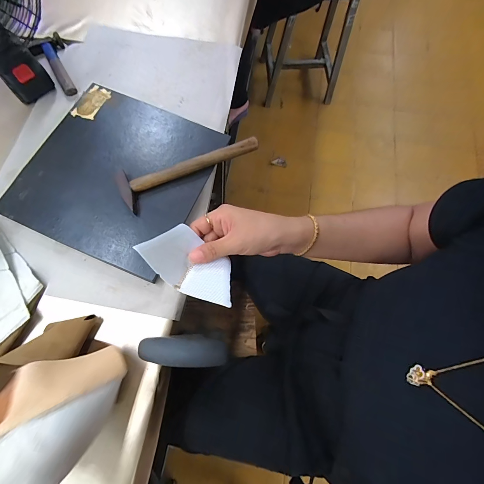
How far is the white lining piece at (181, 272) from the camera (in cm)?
29.8
